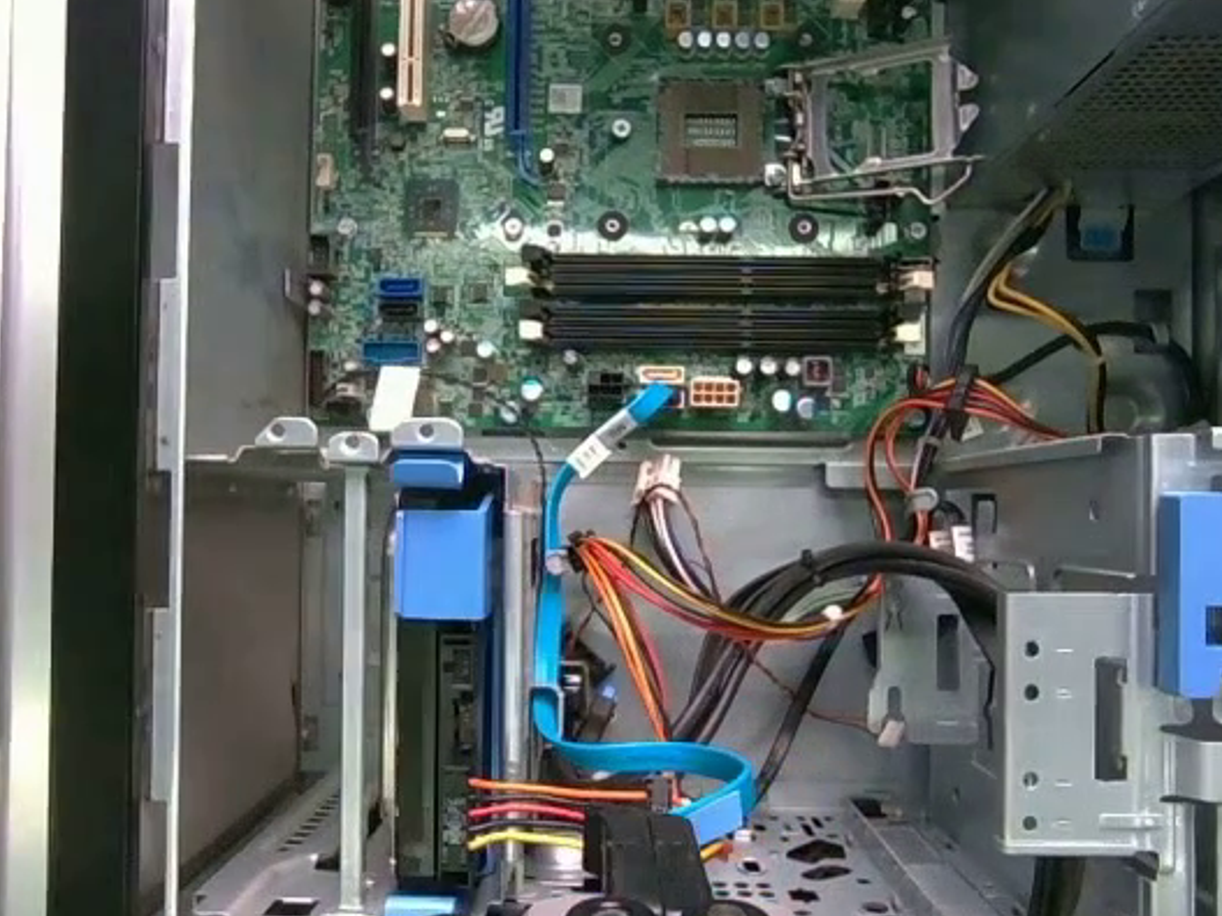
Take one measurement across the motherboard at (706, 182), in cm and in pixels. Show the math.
Actual size ≈ 24.8 cm
Edge pixels: (314, 182), (961, 182)
Apparent size = 961 − 314 = 647 px
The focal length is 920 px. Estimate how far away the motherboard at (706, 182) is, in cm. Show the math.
Distance from the camera = focal length × actual size / apparent size = 920 × 24.8 / 647 = 35.3 cm
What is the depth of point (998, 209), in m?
0.367
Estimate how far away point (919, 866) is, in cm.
31.0
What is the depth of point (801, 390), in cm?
35.8
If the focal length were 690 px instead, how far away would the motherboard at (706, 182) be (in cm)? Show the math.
Distance from the camera = focal length × actual size / apparent size = 690 × 24.8 / 647 = 26.4 cm
